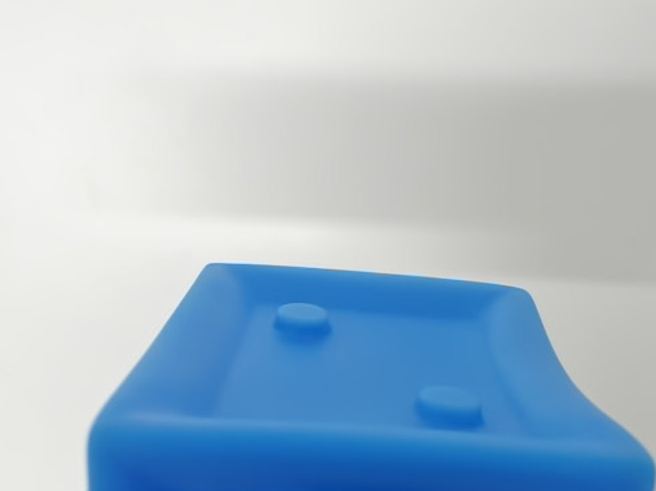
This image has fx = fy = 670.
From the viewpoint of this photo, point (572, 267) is 9 inches away.
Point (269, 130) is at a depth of 9 inches.
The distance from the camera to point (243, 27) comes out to 9 inches.
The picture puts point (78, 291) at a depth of 10 inches.
